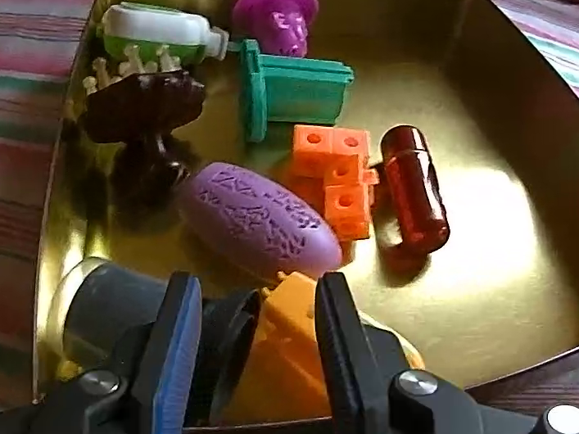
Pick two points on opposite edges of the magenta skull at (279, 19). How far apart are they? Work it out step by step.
Real span ≈ 5.2 cm
Edges: (233, 7), (310, 27)
Apparent span = √((310 - 233)² + (27 - 7)²) = 80 px
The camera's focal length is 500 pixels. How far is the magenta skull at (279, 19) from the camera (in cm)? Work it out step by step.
Distance = focal length · real span / apparent span = 500 · 5.2 / 80 = 32.5 cm
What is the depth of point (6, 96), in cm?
30.9
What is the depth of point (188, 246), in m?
0.237
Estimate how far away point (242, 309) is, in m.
0.158
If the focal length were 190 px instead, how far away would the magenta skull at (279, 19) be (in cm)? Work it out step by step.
Distance = focal length · real span / apparent span = 190 · 5.2 / 80 = 12.3 cm
